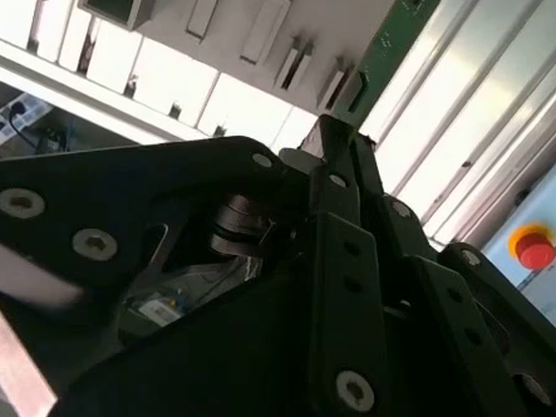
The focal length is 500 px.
(1) Distance of the point at <23, 172> from the lens?
Solution: It's about 3.2 inches away.
(2) How far are the point at <19, 167> and the point at <323, 101> from each other?
Solution: Close to 11.7 inches.
(3) Using depth, how far is the point at <400, 236> from the point at <368, 171>?
Solution: The distance is about 1.3 inches.
(4) How far back from the lens is the point at <323, 101>?
Solution: Approximately 14.2 inches.
(5) How far back from the lens is the point at <400, 236>?
Solution: Roughly 4.6 inches from the viewpoint.
(6) Is the point at <368, 171> more than 13 inches from where the picture was taken? Write 1 for yes and 0 for no.
Solution: 0
(7) what depth is the point at <495, 353> at
Solution: Estimated at 3.3 inches.
(8) Distance of the point at <339, 256> from the lens?
Solution: It's 3.6 inches away.
